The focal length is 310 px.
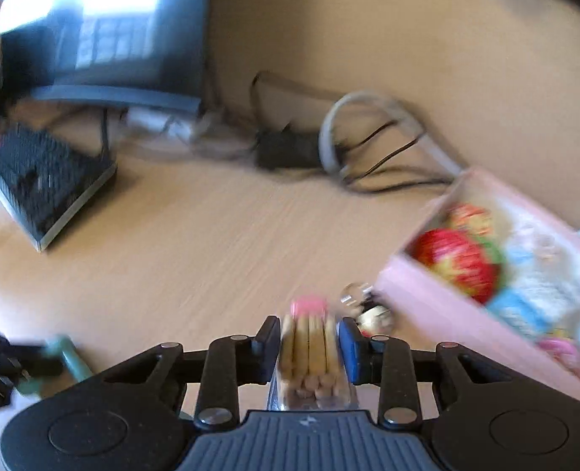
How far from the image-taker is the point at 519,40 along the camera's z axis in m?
0.22

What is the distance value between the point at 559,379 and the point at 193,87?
0.40 m

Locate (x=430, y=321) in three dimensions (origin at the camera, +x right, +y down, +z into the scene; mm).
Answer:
(102, 62, 207)

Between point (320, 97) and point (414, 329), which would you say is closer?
point (414, 329)

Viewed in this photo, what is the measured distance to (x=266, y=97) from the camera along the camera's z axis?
0.42m

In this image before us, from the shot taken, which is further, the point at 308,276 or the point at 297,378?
the point at 308,276

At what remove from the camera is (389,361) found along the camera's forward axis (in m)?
0.08

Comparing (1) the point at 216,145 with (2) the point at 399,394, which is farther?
(1) the point at 216,145

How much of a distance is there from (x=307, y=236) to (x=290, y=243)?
0.02 metres

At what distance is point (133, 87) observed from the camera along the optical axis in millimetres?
320

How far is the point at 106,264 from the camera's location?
259mm

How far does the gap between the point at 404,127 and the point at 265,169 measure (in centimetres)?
17.8

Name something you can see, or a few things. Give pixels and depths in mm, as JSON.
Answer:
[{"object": "red ball", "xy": [455, 263], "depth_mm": 202}, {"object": "pink box", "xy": [450, 301], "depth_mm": 186}]

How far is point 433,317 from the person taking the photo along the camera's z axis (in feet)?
0.67

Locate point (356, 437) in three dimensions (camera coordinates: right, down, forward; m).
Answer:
(0.012, 0.037, 0.049)

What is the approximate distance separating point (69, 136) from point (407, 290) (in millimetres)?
575

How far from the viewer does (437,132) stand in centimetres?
33.6

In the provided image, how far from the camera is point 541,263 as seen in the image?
0.20m
